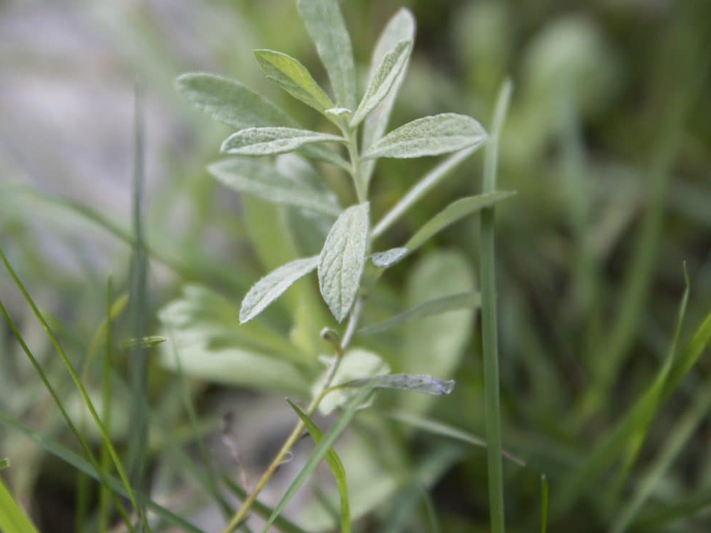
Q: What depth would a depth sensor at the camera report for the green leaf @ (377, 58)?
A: 190 mm
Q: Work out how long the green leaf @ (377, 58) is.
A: 26 mm
